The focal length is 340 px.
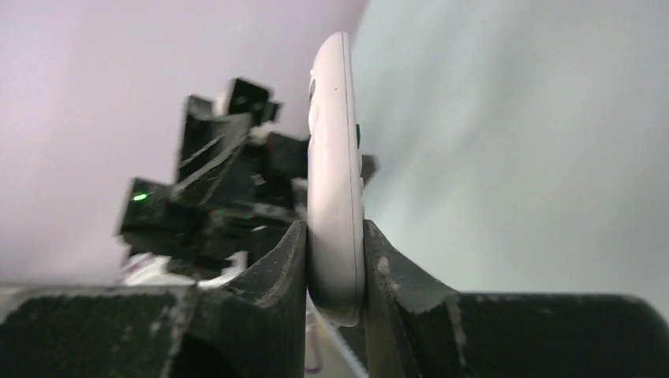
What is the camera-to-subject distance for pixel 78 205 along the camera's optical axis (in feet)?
2.000

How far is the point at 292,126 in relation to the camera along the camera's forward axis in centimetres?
76.6

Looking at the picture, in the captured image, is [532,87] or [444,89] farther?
[444,89]

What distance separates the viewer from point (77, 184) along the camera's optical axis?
23.69 inches

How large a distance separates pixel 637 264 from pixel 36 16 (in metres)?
0.808

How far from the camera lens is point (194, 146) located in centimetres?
25.3

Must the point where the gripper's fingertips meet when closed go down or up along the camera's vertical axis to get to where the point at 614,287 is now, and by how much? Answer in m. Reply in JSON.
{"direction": "down", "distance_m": 0.053}

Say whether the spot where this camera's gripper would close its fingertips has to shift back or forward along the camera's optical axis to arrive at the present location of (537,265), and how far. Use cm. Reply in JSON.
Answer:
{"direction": "forward", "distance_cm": 14.1}

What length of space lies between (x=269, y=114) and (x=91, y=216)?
490 millimetres

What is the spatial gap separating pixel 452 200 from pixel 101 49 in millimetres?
620

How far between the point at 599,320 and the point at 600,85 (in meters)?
0.339

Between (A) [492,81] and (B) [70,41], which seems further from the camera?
(B) [70,41]

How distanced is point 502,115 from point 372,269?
325 millimetres

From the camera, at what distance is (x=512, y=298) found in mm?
33

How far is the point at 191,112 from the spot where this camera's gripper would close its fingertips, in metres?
0.174

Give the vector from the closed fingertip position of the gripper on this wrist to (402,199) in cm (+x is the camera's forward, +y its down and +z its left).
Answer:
(30.3, -0.5, -8.8)

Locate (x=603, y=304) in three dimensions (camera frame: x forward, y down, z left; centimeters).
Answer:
(3.3, 1.1, -2.6)

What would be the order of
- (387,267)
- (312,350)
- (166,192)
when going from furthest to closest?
(312,350), (166,192), (387,267)

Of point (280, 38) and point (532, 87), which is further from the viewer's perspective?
point (280, 38)

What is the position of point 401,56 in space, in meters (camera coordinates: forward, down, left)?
(0.541, -0.215, -0.102)

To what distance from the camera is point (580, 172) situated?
0.923ft

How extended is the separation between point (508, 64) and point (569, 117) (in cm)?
10.2

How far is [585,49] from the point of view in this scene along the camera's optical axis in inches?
11.94

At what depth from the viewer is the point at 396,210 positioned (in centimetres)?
45.6

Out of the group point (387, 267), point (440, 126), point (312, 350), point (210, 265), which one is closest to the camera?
point (387, 267)

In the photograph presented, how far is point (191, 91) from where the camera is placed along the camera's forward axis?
2.144ft

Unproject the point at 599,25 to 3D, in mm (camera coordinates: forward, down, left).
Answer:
(299, -147, -234)
